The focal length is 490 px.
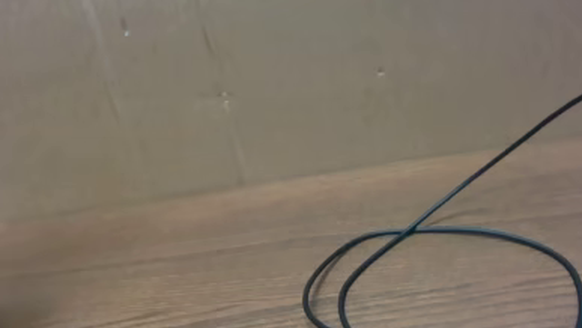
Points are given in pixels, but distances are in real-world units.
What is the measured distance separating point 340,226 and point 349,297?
11.6 centimetres

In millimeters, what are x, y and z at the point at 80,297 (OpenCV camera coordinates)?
(-214, 135, 474)

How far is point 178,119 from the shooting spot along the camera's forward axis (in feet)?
2.037

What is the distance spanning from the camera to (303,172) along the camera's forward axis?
2.066 ft

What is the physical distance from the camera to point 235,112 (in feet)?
2.003

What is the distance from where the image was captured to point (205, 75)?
1.959 feet

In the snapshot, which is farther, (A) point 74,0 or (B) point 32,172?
(B) point 32,172

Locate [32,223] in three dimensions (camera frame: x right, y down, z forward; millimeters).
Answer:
(-378, 86, 684)

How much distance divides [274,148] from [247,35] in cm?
14.0

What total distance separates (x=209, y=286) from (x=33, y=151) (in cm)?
37.4

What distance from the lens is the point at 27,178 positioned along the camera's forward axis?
674mm

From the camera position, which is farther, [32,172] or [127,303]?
[32,172]

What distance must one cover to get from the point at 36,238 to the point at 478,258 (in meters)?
0.545

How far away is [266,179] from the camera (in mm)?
639

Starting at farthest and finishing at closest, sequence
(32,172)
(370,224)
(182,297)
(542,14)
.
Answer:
(32,172), (542,14), (370,224), (182,297)

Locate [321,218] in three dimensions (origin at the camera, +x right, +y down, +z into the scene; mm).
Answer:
(31, 59, 523)

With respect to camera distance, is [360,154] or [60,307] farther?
[360,154]

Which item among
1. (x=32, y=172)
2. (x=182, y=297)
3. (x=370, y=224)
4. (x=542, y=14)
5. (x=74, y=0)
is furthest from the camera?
(x=32, y=172)

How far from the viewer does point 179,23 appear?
1.894ft

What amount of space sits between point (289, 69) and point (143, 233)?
0.262m

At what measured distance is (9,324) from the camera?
0.456 meters

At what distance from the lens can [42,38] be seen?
23.56 inches

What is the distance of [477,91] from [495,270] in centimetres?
24.9
